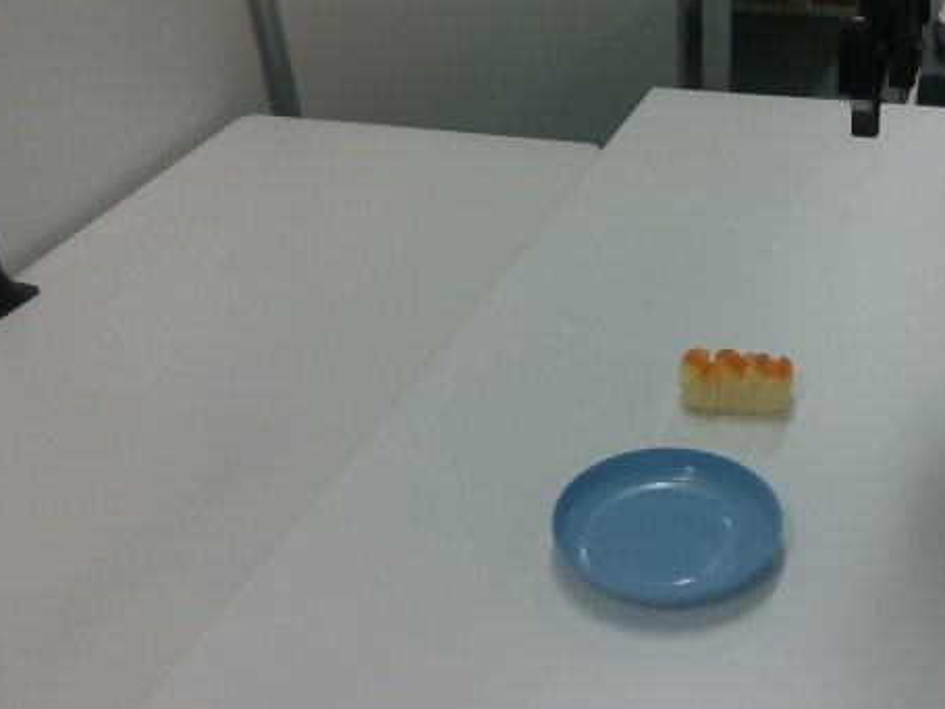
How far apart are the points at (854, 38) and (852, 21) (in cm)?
1.2
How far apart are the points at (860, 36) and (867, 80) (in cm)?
3.3
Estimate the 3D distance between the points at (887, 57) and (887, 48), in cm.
0.7
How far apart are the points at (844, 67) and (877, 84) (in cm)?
3.4
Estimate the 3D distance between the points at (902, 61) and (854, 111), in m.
0.100
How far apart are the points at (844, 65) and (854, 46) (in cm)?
1.6
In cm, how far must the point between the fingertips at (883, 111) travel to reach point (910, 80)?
4.6
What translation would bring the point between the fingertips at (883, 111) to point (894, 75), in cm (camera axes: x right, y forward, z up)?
1.5, 2.4, 3.6
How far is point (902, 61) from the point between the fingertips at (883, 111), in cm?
5.0
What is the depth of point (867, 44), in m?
0.951
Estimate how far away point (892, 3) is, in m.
0.973
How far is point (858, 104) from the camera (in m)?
1.001
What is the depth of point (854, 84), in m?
0.975
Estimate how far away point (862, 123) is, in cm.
100.9
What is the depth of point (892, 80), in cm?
108.1
